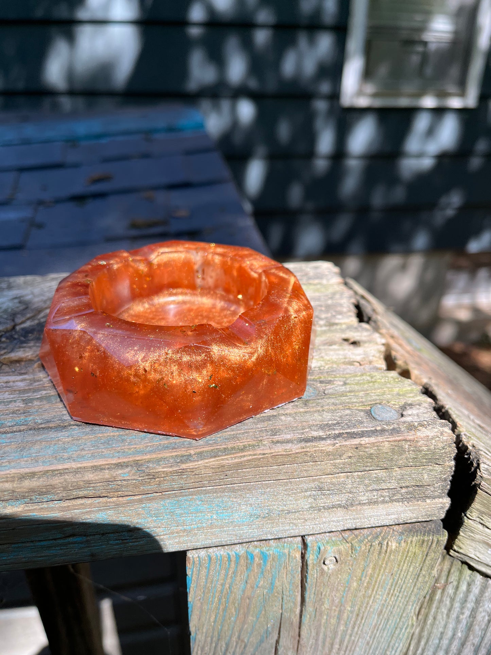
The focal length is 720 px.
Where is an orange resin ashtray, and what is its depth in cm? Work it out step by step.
Pixel: (177, 337)
Edge pixels: (42, 347), (311, 329)
Size in pixels = √((311 − 42)² + (347 − 329)²) = 270 px
Actual size ≈ 10.2 cm
Depth = focal length × actual size / size in pixels = 720 × 10.2 / 270 = 27.2 cm
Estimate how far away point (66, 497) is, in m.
0.261
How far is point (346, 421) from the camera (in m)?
0.271
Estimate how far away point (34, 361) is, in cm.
29.6
